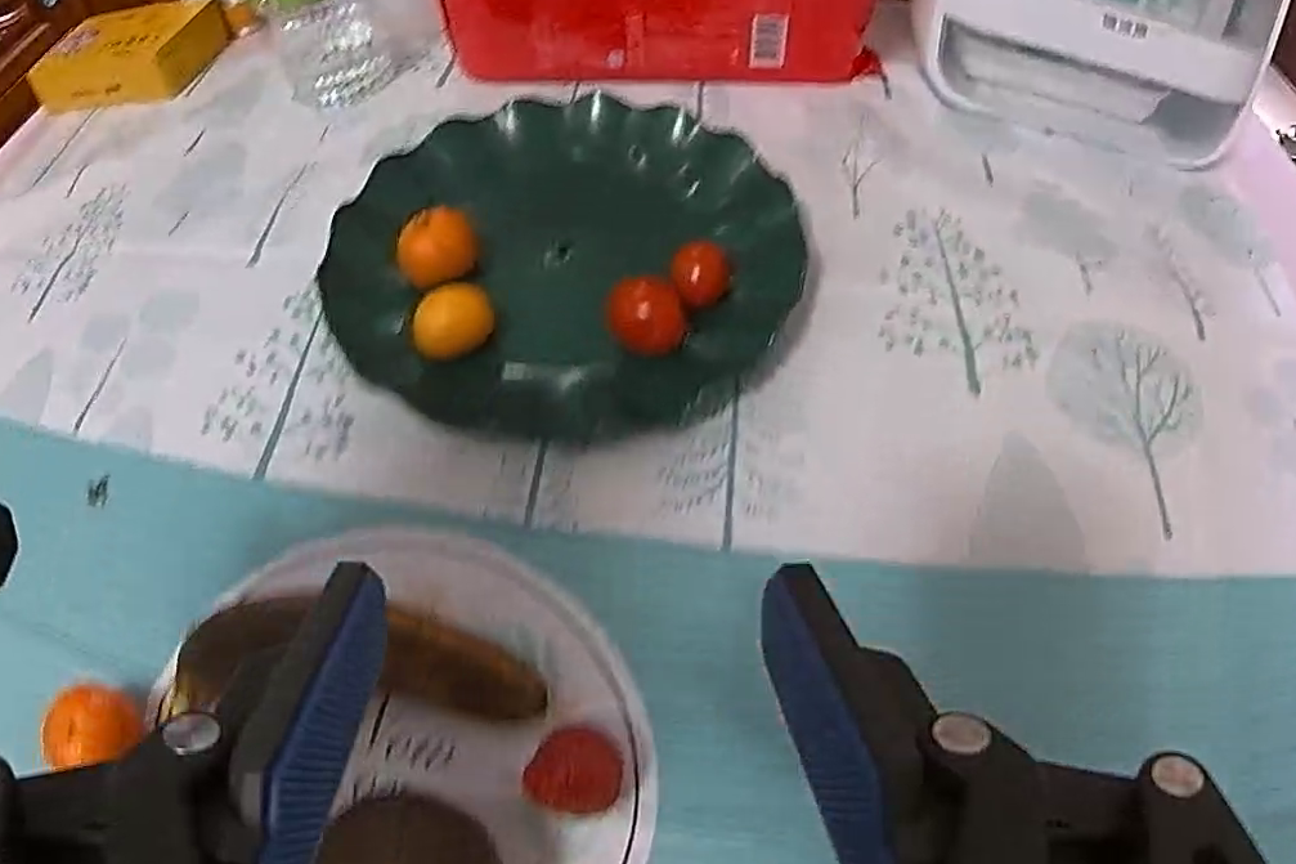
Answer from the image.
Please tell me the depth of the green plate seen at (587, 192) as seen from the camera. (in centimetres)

~42 cm.

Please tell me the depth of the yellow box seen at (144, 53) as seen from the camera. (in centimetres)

~54 cm.

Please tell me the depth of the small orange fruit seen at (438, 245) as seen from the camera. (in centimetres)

~37 cm.

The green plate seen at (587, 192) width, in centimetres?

~24 cm.

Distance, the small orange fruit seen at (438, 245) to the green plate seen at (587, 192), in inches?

~4 in.

